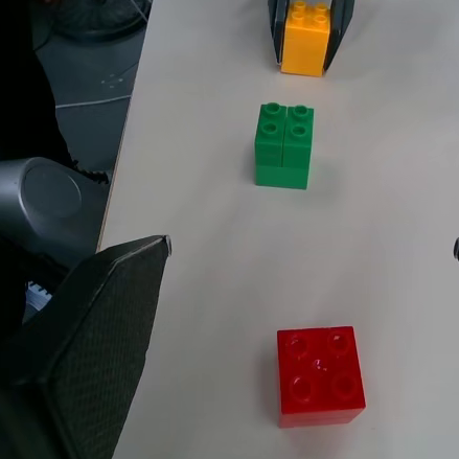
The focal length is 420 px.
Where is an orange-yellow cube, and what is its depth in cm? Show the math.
Pixel: (308, 23)
Edges: (285, 36), (328, 40)
Apparent size = sqrt((328 - 285)^2 + (40 - 36)^2) = 43 px
Actual size ≈ 2.9 cm
Distance = focal length * actual size / apparent size = 420 * 2.9 / 43 = 28.3 cm
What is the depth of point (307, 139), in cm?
21.8
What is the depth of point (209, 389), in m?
0.18
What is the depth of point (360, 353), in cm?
18.8
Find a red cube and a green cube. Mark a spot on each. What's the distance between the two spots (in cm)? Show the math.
Red cube: pixel (318, 359), depth ≈ 15.4 cm
Green cube: pixel (269, 138), depth ≈ 21.6 cm
Offset in the image plane ≈ 9.6 cm
Depth offset = 21.6 - 15.4 = 6.2 cm
Distance = sqrt(offset in the image plane^2 + depth offset^2) = sqrt(9.6^2 + 6.2^2) = 11.4 cm
